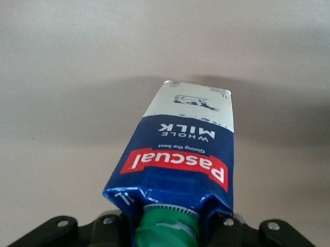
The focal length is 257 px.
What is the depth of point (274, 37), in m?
0.338
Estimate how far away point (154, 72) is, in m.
0.359
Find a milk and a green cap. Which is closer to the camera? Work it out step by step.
Milk: pixel (181, 149), depth ~ 14.6 cm
Green cap: pixel (167, 243), depth ~ 11.3 cm
Comparison: 11.3 < 14.6
Closer to the camera: green cap
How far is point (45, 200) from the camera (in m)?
0.438
